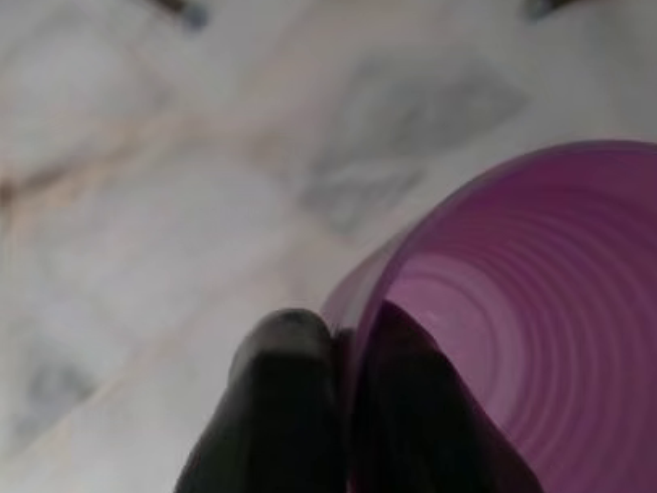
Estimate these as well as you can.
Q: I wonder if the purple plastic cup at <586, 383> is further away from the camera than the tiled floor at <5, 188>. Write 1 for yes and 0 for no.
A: 0
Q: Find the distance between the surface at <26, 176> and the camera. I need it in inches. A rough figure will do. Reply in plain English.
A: Roughly 31 in.
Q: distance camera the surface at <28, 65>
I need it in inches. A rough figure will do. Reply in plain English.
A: Its depth is about 32 in.
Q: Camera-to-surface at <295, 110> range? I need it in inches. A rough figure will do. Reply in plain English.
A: 31 in from the camera.
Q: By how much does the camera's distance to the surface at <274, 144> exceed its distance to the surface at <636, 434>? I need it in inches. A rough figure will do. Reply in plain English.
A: About 26 in.
